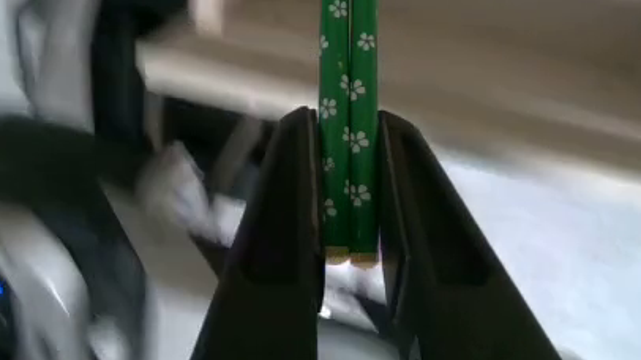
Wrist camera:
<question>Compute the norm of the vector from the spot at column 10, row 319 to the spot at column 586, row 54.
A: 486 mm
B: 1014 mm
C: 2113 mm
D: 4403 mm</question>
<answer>A</answer>
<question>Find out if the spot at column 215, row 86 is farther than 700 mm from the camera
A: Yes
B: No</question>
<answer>B</answer>
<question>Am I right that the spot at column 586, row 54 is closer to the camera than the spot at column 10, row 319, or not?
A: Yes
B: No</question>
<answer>B</answer>
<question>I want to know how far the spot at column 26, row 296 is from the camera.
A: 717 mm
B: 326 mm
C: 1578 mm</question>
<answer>B</answer>
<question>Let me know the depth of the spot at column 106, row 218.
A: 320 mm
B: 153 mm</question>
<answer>A</answer>
